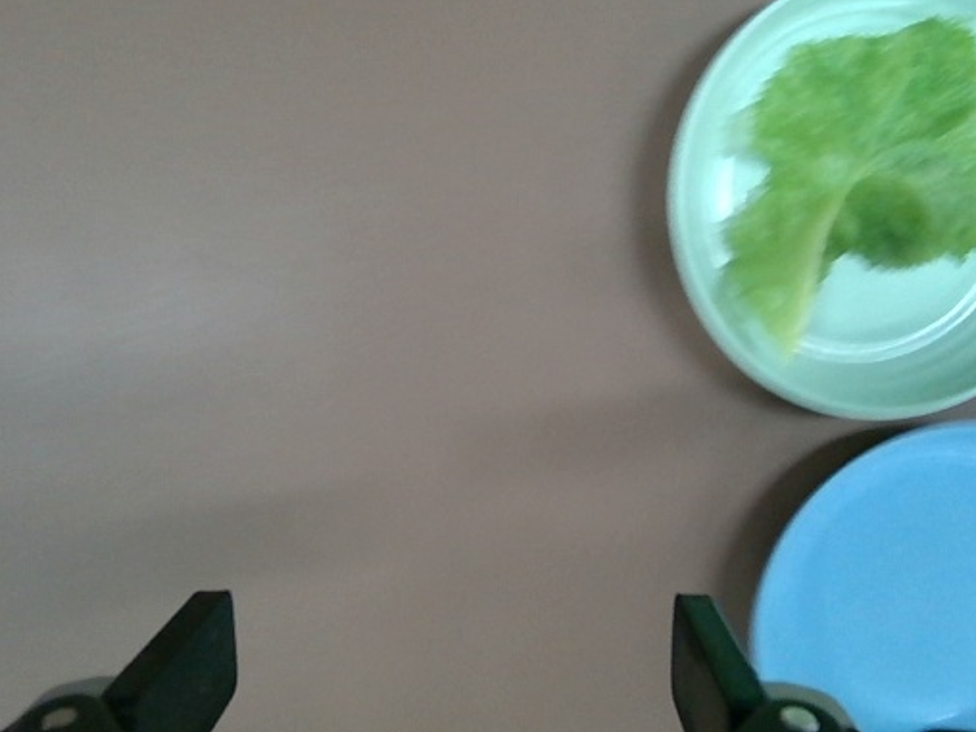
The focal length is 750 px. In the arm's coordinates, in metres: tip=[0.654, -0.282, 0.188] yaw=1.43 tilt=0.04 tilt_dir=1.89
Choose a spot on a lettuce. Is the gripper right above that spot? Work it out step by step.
Lettuce: at (898, 148)
Where the gripper would land: (463, 458)
Offset right in the picture ≈ 0.194 m
Offset up in the picture ≈ 0.138 m
Picture right, in the arm's axes = (cos(yaw), sin(yaw)) = (cos(1.43), sin(1.43)) = (0.140, 0.990)
Picture up, in the arm's axes = (-sin(yaw), cos(yaw)) = (-0.990, 0.140)
Move = offset right × picture right + offset up × picture up = 0.194 × (0.140, 0.990) + 0.138 × (-0.990, 0.140) = (-0.109, 0.211) m
New position = tip + move = (0.654, -0.282) + (-0.109, 0.211) = (0.545, -0.071) m
Length of the move = √((-0.109)² + 0.211²) = 0.237 m
Lined up (within 0.02 m)? 0.237 ≥ 0.02, so no
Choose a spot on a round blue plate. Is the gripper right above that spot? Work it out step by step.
Round blue plate: at (936, 586)
Where the gripper would land: (463, 458)
Offset right in the picture ≈ 0.232 m
Offset up in the picture ≈ -0.070 m
Picture right, in the arm's axes = (cos(yaw), sin(yaw)) = (cos(1.43), sin(1.43)) = (0.140, 0.990)
Picture up, in the arm's axes = (-sin(yaw), cos(yaw)) = (-0.990, 0.140)
Move = offset right × picture right + offset up × picture up = 0.232 × (0.140, 0.990) + (-0.070) × (-0.990, 0.140) = (0.102, 0.220) m
New position = tip + move = (0.654, -0.282) + (0.102, 0.220) = (0.756, -0.062) m
Length of the move = √(0.102² + 0.220²) = 0.242 m
Lined up (within 0.02 m)? 0.242 ≥ 0.02, so no
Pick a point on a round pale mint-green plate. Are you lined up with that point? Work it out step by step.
Round pale mint-green plate: at (902, 344)
Where the gripper would land: (463, 458)
Offset right in the picture ≈ 0.206 m
Offset up in the picture ≈ 0.050 m
Picture right, in the arm's axes = (cos(yaw), sin(yaw)) = (cos(1.43), sin(1.43)) = (0.140, 0.990)
Picture up, in the arm's axes = (-sin(yaw), cos(yaw)) = (-0.990, 0.140)
Move = offset right × picture right + offset up × picture up = 0.206 × (0.140, 0.990) + 0.050 × (-0.990, 0.140) = (-0.021, 0.211) m
New position = tip + move = (0.654, -0.282) + (-0.021, 0.211) = (0.633, -0.071) m
Length of the move = √((-0.021)² + 0.211²) = 0.212 m
Lined up (within 0.02 m)? 0.212 ≥ 0.02, so no
